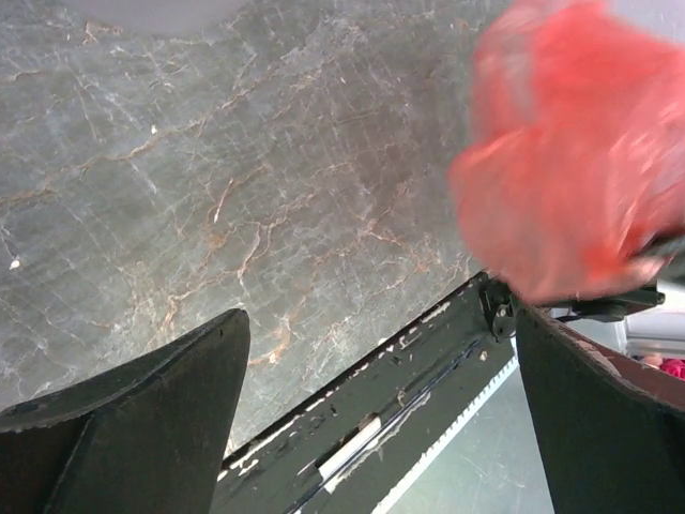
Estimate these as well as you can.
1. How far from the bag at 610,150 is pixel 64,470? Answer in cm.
23.1 cm
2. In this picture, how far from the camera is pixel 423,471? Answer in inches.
About 16.9 in.
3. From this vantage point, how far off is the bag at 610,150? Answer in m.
I'd estimate 0.207 m.
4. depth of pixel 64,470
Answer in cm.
6.8 cm, roughly.
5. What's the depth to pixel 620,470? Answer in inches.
Roughly 3.1 in.
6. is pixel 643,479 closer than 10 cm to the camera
yes
